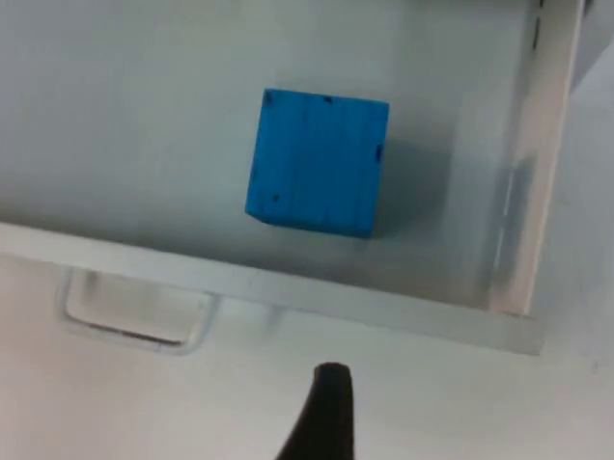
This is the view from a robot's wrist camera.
**Question:** Roughly how much farther back than pixel (271, 108) is pixel (363, 360)?
a: 2 cm b: 5 cm
**Answer:** b

**Question:** Could you estimate how far pixel (252, 27) is from the camera?
a: 54 cm b: 30 cm
**Answer:** b

**Question:** What's the camera's distance to pixel (80, 261)?
a: 65 cm b: 14 cm c: 39 cm d: 24 cm
**Answer:** d

